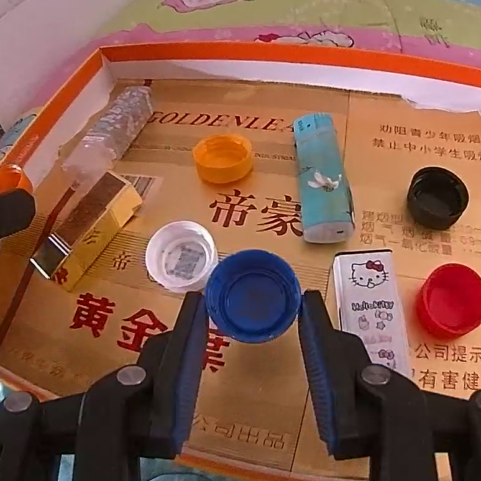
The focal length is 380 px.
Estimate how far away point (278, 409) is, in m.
0.129
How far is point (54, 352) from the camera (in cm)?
14.8
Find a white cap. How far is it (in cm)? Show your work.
Pixel: (180, 253)
Opposite edges: (163, 287), (199, 224)
Size in the image = sqrt((199 - 163)**2 + (287 - 224)**2) = 73 px
Physical size ~ 3.1 cm
Distance = focal length * physical size / size in the image = 380 * 3.1 / 73 = 16.1 cm
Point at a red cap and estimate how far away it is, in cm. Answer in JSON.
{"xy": [453, 301], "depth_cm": 13.9}
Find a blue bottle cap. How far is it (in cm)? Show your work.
Pixel: (253, 295)
Opposite edges: (244, 250), (261, 343)
Size in the image = sqrt((261 - 244)**2 + (343 - 250)**2) = 95 px
Physical size ~ 3.0 cm
Distance = focal length * physical size / size in the image = 380 * 3.0 / 95 = 12.0 cm
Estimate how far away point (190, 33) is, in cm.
32.3
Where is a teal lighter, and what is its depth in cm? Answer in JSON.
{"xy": [320, 186], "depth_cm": 17.1}
